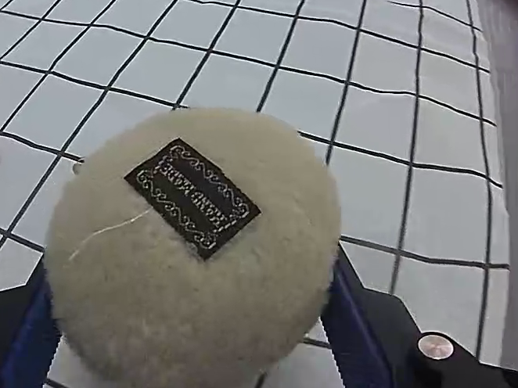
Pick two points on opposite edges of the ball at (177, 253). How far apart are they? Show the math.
Real size ≈ 6.1 cm
Edges: (44, 253), (336, 253)
Apparent size = 336 − 44 = 292 px
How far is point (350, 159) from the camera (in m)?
0.21
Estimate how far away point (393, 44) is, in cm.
26.6
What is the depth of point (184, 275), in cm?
8.8
